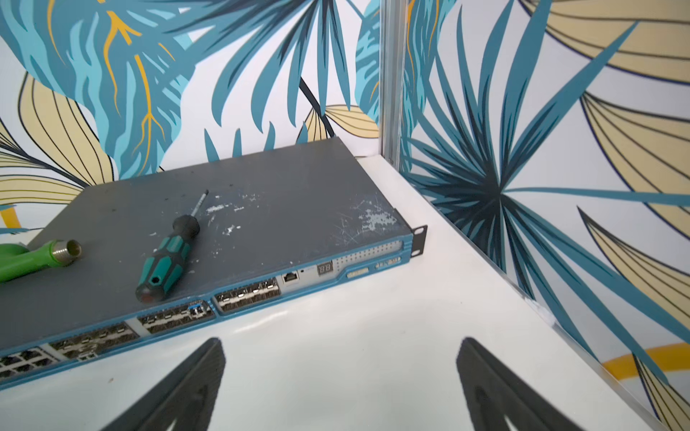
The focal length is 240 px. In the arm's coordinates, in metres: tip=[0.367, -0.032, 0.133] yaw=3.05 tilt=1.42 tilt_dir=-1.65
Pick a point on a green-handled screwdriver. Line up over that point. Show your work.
Green-handled screwdriver: at (171, 253)
Where the gripper would land: below the image
Error right in the image ≈ -0.164 m
Error up in the image ≈ 0.114 m
Image right, in the arm's axes = (cos(yaw), sin(yaw)) = (cos(3.05), sin(3.05)) = (-0.996, 0.091)
Image up, in the arm's axes = (-sin(yaw), cos(yaw)) = (-0.091, -0.996)
Move = error right × image right + error up × image up = -0.164 × (-0.996, 0.091) + 0.114 × (-0.091, -0.996) = (0.153, -0.128) m
Goal = tip + move = (0.367, -0.032) + (0.153, -0.128) = (0.520, -0.160) m
Distance to move = √(0.153² + (-0.128)²) = 0.199 m
Lined up already (within 0.02 m)? 0.199 ≥ 0.02, so no
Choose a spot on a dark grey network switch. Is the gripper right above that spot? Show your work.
Dark grey network switch: at (280, 208)
Where the gripper would land: below the image
Error right in the image ≈ -0.085 m
Error up in the image ≈ 0.207 m
Image right, in the arm's axes = (cos(yaw), sin(yaw)) = (cos(3.05), sin(3.05)) = (-0.996, 0.091)
Image up, in the arm's axes = (-sin(yaw), cos(yaw)) = (-0.091, -0.996)
Move = error right × image right + error up × image up = -0.085 × (-0.996, 0.091) + 0.207 × (-0.091, -0.996) = (0.066, -0.214) m
Goal = tip + move = (0.367, -0.032) + (0.066, -0.214) = (0.433, -0.246) m
Distance to move = √(0.066² + (-0.214)²) = 0.224 m
Lined up (within 0.02 m)? 0.224 ≥ 0.02, so no
